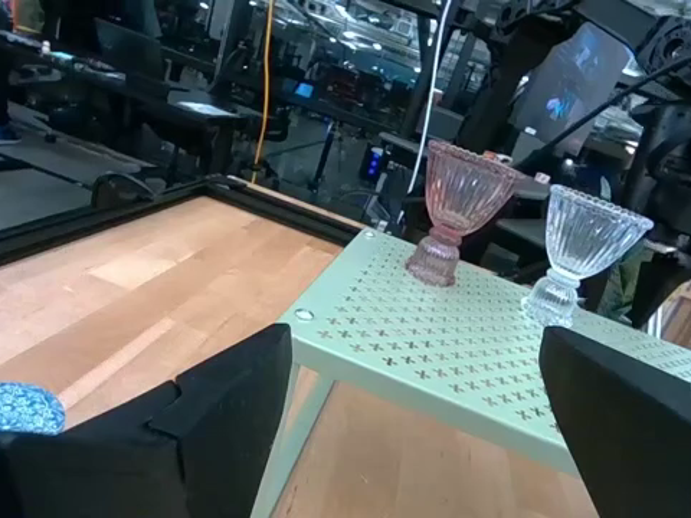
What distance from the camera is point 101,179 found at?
2.092 feet

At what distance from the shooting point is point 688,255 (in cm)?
42.4

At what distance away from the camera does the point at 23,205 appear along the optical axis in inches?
96.24

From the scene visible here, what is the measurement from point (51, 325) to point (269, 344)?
0.35 m

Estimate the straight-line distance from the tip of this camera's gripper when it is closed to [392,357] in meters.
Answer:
0.11

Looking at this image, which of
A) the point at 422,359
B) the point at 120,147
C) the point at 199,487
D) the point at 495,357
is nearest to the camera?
the point at 199,487

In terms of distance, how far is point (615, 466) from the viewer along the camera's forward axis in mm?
76

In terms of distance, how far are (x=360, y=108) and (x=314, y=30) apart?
553 millimetres

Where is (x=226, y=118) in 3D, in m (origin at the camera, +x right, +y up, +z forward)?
(-0.544, 0.645, 2.179)

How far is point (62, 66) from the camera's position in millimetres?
1952

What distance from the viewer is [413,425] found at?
39.9 cm

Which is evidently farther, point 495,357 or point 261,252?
point 261,252

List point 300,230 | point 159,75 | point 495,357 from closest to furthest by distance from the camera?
1. point 495,357
2. point 300,230
3. point 159,75

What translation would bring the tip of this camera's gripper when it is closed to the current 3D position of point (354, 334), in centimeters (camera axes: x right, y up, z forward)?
(-1.2, -1.6, 11.4)

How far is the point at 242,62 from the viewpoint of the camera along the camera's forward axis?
277.3 centimetres

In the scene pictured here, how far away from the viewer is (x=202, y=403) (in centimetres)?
6.8

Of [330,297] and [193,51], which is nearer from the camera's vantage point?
[330,297]

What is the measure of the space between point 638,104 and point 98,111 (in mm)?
3648

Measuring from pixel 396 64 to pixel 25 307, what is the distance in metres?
2.84

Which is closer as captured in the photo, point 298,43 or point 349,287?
point 349,287

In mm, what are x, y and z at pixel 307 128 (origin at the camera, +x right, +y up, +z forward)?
(-242, 839, 3029)

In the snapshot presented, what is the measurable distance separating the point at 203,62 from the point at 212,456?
2931mm

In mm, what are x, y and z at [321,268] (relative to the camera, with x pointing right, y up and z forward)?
(-32, -13, 657)

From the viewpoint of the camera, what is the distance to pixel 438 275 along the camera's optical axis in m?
0.32

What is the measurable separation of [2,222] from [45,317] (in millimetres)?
2284

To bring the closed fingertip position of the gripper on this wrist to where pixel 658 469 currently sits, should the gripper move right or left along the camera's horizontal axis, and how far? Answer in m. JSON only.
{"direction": "right", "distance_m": 0.030}

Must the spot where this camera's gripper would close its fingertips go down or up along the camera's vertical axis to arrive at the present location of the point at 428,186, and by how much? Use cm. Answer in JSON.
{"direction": "up", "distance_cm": 6.9}
